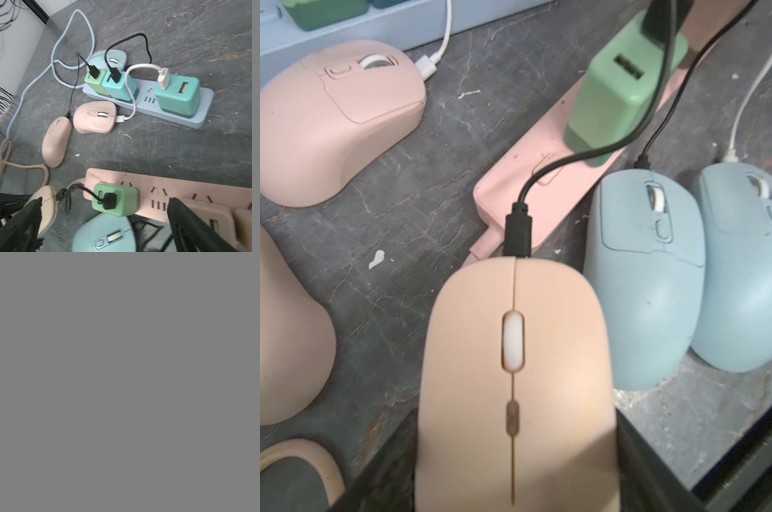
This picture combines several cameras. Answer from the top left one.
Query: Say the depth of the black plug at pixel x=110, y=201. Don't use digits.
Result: Fourteen centimetres
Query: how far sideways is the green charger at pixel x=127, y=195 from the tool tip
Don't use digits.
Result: Two centimetres to the right
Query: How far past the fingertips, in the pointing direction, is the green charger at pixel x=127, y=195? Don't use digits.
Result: Four centimetres
